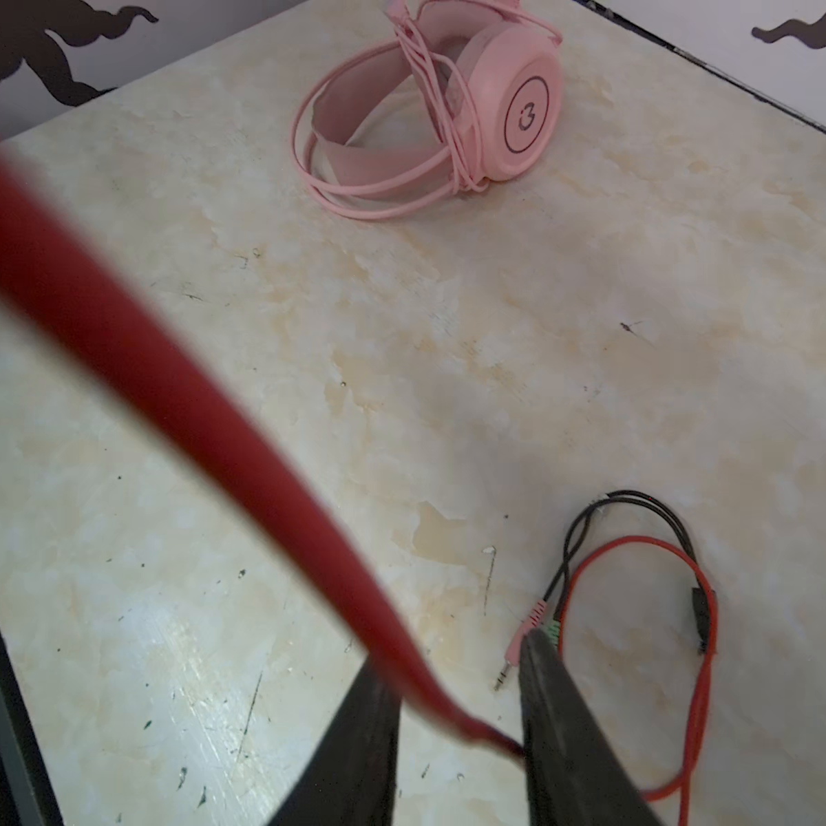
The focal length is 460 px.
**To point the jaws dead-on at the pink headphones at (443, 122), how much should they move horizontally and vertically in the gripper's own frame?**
left: 5 mm; up: 99 mm

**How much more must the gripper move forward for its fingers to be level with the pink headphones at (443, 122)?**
about 328 mm

